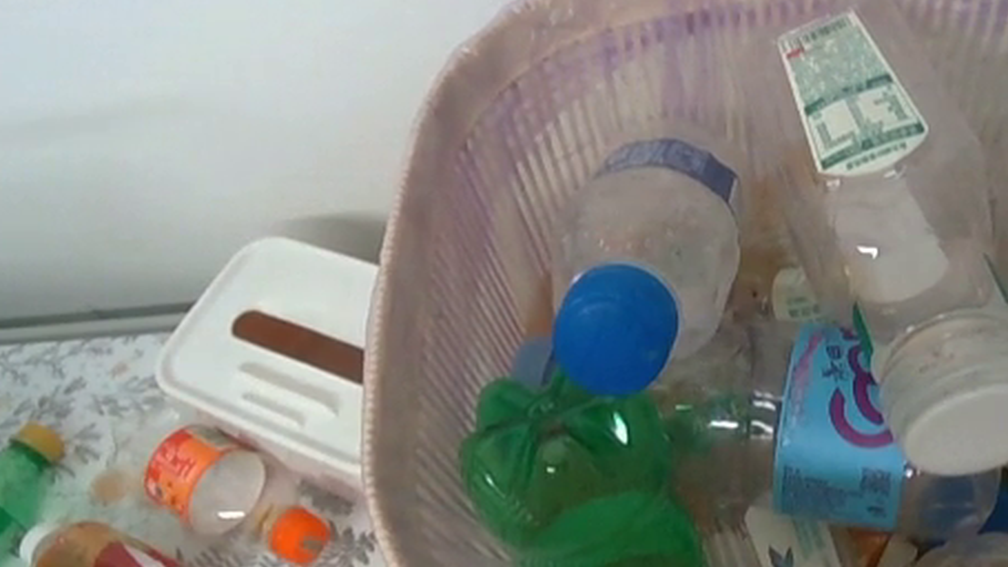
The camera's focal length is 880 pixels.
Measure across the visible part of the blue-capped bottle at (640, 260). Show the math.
Real size ≈ 5.4 cm
Opposite edges: (555, 258), (736, 264)
Apparent size = √((736 − 555)² + (264 − 258)²) = 181 px
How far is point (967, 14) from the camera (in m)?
0.293
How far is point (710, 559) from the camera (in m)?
0.309
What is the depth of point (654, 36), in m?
0.304
